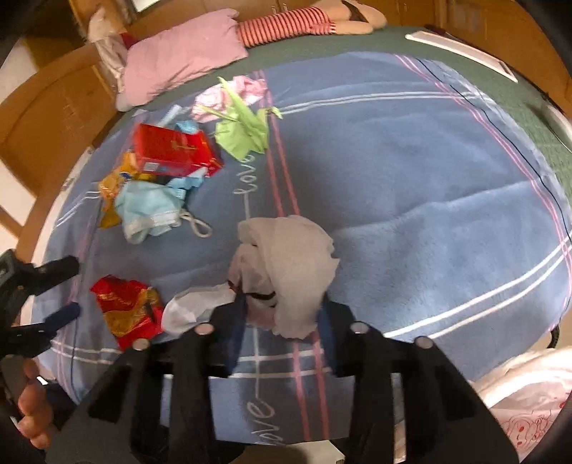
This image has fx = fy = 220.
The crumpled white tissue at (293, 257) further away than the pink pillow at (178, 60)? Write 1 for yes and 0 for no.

0

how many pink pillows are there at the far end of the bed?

just one

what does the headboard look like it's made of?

wood

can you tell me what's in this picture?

a black gripper is reaching over a bed with a blue striped sheet, where crumpled tissues and colorful wrappers are scattered, with a pink pillow and a doll-like toy in striped clothing at the far end.

